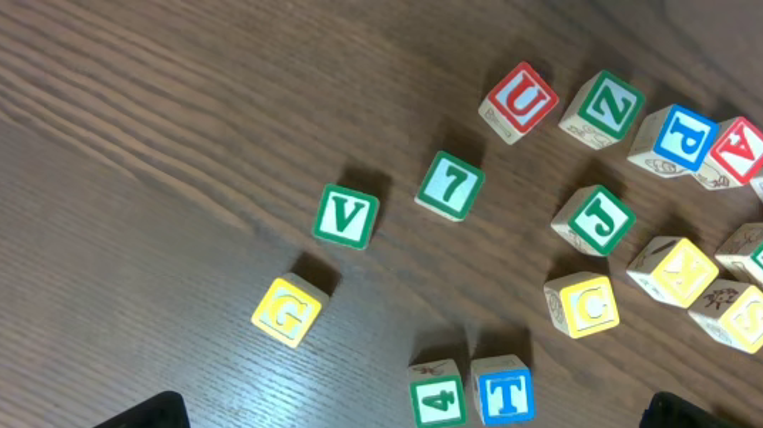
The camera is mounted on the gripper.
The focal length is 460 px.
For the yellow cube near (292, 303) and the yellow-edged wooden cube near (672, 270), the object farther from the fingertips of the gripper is the yellow-edged wooden cube.
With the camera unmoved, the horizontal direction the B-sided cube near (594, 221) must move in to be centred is left.
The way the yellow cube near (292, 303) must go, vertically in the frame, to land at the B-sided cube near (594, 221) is up.
